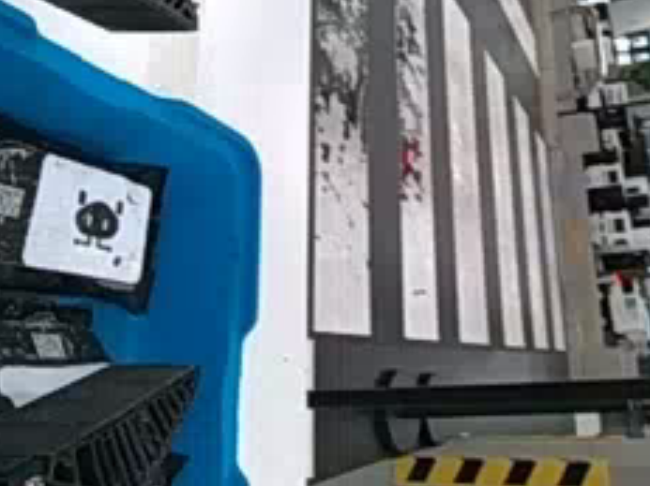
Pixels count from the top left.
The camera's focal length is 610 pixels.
Jaw opening for the visible label @ (x=85, y=231) (cm)? Answer: ~6.2 cm
what depth is the visible label @ (x=85, y=231) at
Answer in cm. Answer: ~31.0 cm
